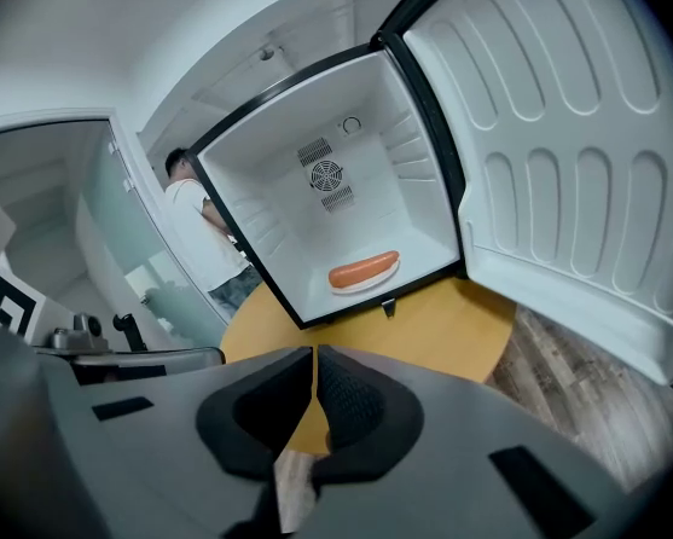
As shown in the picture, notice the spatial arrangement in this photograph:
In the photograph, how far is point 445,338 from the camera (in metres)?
0.284

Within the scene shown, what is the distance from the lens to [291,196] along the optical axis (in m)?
0.473

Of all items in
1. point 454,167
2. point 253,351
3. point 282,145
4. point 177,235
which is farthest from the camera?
point 177,235

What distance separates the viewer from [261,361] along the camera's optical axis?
82 mm

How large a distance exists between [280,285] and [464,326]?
35.6 centimetres

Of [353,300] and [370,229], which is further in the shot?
[370,229]

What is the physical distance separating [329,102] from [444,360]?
20.09 inches

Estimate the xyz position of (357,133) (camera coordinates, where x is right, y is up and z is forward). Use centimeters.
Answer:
(6.1, 35.1, 40.2)

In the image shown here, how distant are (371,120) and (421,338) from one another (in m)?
0.508

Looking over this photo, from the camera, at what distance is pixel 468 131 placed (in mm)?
175

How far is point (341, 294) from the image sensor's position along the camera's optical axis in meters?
0.420

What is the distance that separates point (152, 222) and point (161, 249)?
0.191 m

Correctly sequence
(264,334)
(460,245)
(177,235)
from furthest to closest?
(177,235) → (264,334) → (460,245)

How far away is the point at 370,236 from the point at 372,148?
24.8 centimetres

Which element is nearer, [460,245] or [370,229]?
[460,245]

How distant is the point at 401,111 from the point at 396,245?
318 millimetres

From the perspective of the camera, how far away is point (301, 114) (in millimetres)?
282

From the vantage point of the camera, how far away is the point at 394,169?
0.437 metres

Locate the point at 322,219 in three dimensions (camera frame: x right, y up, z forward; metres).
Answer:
(-0.041, 0.144, 0.508)

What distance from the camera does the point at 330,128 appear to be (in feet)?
1.294

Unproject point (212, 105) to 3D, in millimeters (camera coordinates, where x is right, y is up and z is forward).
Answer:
(-1654, 2226, 1572)

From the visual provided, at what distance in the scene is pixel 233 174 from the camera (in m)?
0.323

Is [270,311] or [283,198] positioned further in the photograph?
[270,311]
